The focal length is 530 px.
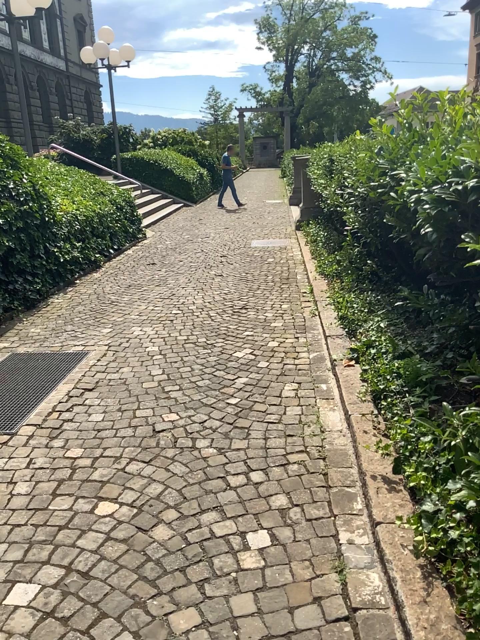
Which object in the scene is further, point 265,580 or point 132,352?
point 132,352

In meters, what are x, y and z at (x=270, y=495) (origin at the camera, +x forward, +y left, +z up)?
(2.36, -0.14, -0.81)

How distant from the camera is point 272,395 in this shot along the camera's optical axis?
3309 millimetres

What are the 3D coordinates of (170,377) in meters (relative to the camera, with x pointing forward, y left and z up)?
(3.62, 0.47, -0.44)

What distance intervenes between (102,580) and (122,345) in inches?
95.9

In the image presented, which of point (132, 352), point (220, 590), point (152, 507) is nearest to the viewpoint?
point (220, 590)

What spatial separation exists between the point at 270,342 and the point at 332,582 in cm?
242

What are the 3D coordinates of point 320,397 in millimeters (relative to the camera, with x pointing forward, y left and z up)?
(3223, -491, -513)

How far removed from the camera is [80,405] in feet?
10.7

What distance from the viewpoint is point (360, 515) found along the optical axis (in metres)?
2.16

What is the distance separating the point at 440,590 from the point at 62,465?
180 cm

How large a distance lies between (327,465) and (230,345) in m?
1.76

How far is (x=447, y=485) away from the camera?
196cm

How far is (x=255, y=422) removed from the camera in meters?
2.99

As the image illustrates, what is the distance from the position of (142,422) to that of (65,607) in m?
1.30

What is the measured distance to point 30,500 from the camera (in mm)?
2379

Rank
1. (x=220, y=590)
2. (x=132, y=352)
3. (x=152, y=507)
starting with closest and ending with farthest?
(x=220, y=590) → (x=152, y=507) → (x=132, y=352)

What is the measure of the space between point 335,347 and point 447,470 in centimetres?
196

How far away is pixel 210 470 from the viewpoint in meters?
2.56

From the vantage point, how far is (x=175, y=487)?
244cm

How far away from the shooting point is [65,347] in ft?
13.8

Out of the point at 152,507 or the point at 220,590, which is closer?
the point at 220,590
